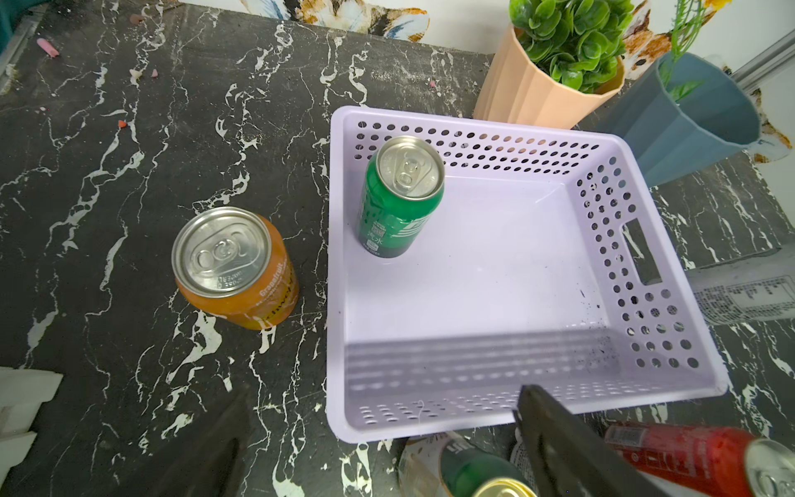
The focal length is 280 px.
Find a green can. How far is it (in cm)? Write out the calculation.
Pixel: (404, 180)
Opposite edges: (363, 189), (438, 204)
Apparent size = √((438 − 363)² + (204 − 189)²) = 76 px
Physical size ≈ 6.0 cm
Distance = focal length × physical size / apparent size = 280 × 6.0 / 76 = 22.1 cm
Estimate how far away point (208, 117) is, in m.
0.324
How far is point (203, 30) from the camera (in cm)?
36.9
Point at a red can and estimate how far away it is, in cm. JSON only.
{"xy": [719, 461], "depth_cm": 19.9}
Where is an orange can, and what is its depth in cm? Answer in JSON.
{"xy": [230, 261], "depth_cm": 16.4}
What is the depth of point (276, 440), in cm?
23.1
